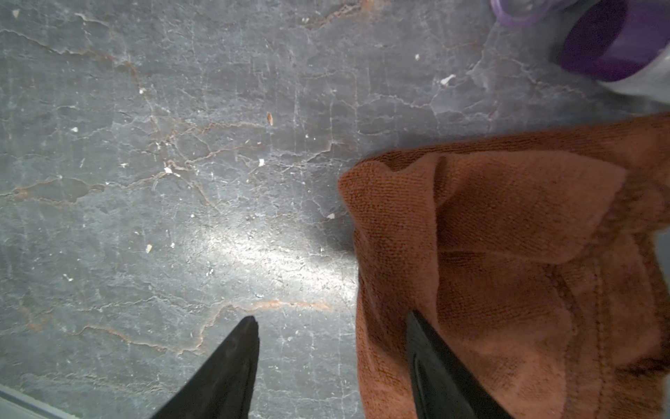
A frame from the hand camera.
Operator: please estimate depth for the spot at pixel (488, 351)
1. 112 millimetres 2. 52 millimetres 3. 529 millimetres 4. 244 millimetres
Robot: 1
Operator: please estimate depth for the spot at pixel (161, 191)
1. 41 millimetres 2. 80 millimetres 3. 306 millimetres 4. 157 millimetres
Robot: 4
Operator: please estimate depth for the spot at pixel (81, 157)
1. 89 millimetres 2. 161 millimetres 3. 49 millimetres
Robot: 2
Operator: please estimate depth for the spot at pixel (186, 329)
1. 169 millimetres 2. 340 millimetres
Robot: 1
